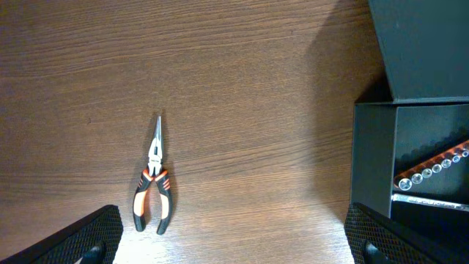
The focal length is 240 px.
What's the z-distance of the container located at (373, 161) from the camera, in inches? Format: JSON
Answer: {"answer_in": 10.9}
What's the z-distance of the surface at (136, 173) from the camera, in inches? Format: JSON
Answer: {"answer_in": 13.2}
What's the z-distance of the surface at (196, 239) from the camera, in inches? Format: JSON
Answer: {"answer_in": 13.7}
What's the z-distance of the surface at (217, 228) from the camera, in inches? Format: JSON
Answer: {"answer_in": 13.6}
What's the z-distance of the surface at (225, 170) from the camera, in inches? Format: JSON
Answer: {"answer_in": 13.1}
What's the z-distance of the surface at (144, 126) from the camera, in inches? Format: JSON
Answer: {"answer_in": 12.8}
